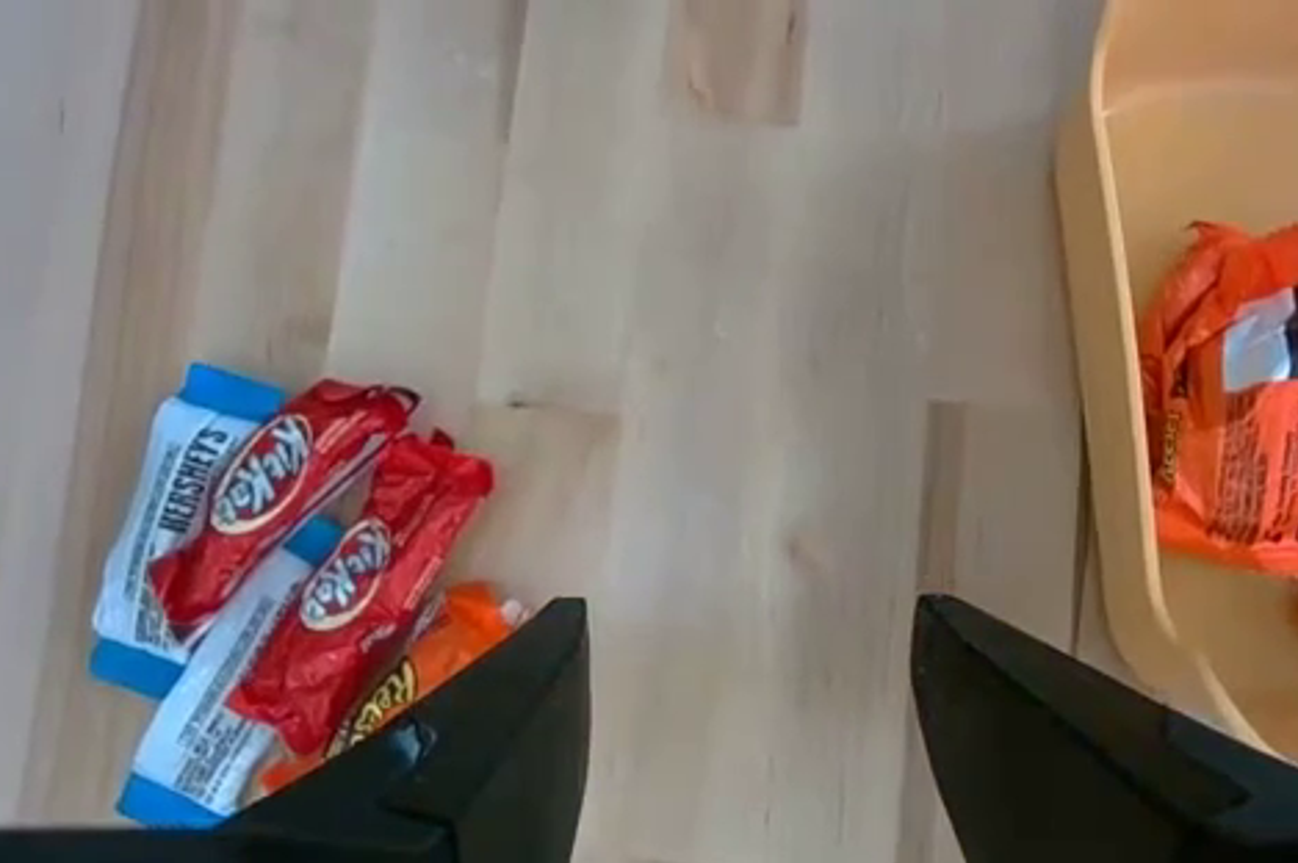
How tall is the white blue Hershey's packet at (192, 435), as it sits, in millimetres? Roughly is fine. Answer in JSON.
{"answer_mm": 19}

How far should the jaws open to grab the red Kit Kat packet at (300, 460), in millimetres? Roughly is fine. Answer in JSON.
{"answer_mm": 25}

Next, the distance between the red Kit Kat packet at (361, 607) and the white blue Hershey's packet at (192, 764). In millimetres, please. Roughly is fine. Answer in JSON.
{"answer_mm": 65}

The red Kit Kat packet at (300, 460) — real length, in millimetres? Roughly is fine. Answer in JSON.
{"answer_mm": 78}

